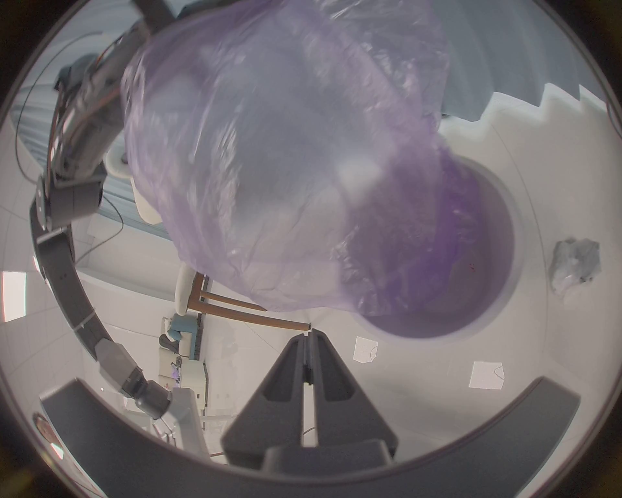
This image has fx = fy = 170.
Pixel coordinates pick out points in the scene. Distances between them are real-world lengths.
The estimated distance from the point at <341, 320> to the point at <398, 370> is 214 millimetres.
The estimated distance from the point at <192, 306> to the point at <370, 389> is 498 millimetres.
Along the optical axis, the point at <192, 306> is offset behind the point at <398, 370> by 77 millimetres.
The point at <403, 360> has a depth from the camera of 298 millimetres.
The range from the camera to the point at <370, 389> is 325 millimetres.
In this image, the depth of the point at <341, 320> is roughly 476 millimetres.
